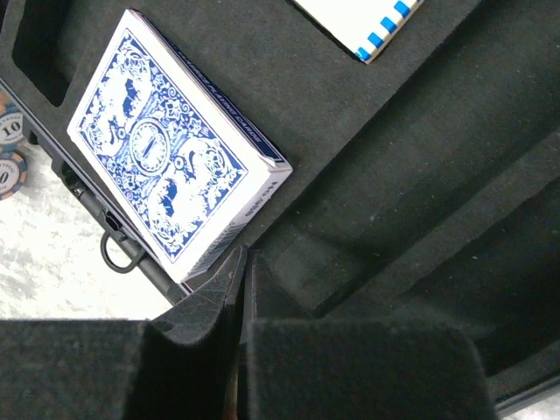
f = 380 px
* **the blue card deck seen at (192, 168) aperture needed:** 0.09 meters
